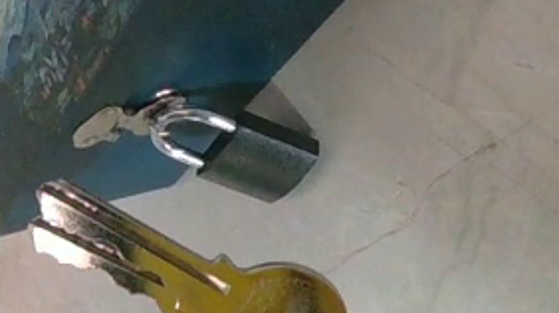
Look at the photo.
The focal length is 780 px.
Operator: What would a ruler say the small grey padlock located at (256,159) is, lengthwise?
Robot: 5.1 cm
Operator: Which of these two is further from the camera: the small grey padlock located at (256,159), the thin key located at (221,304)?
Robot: the small grey padlock
